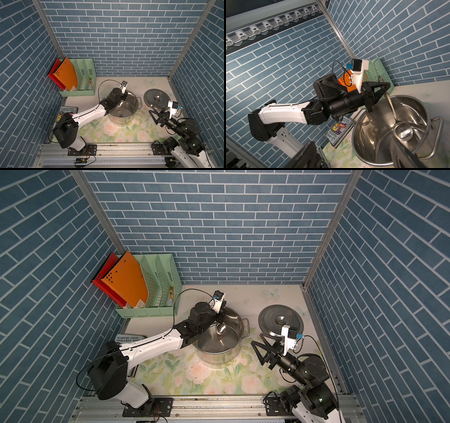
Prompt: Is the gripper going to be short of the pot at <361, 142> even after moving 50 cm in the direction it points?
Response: nope

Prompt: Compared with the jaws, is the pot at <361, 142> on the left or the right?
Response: right

